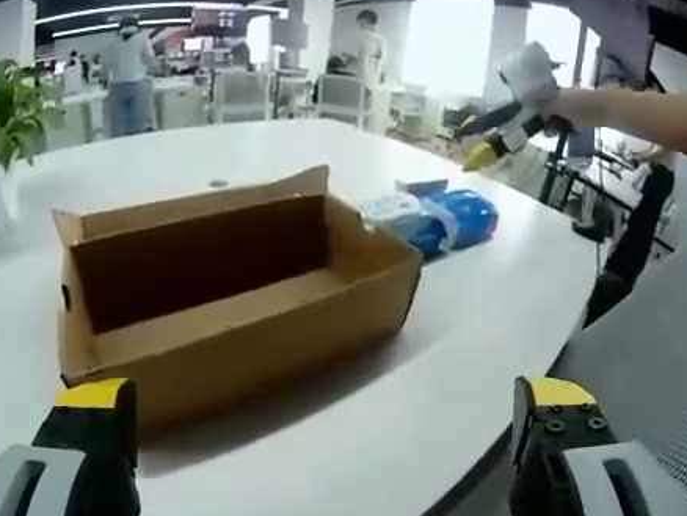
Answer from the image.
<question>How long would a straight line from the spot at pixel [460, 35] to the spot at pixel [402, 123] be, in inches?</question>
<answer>76.8</answer>
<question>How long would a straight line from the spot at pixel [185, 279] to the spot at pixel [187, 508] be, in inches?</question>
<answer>8.6</answer>
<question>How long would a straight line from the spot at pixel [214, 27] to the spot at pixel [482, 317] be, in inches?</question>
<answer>140.2</answer>
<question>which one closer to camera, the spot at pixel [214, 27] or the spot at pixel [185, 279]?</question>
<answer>spot at pixel [185, 279]</answer>
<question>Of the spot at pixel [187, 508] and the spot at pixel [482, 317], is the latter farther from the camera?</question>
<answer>yes</answer>
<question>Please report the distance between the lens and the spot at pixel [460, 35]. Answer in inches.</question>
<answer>170.4</answer>
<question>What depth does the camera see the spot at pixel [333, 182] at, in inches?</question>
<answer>26.2</answer>
